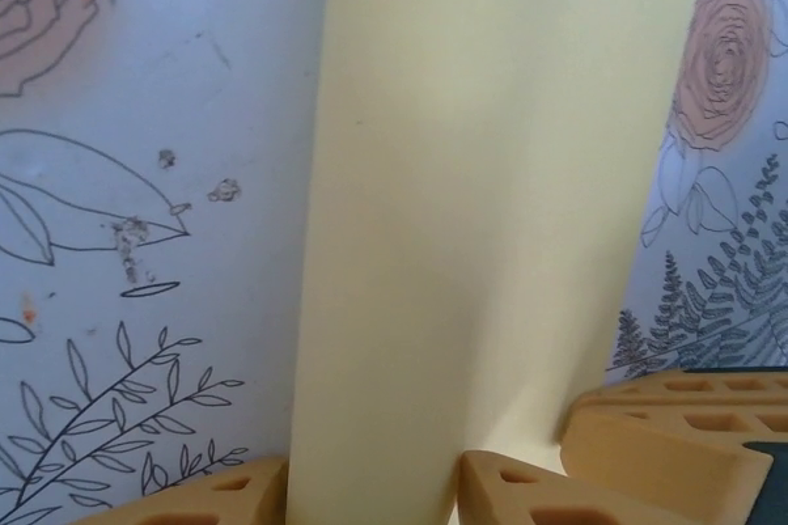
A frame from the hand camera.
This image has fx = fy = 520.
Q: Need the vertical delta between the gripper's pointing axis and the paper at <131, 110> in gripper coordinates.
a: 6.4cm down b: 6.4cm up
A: b: 6.4cm up
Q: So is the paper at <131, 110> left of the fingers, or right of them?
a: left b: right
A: a: left
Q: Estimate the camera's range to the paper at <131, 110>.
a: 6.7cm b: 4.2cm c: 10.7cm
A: a: 6.7cm
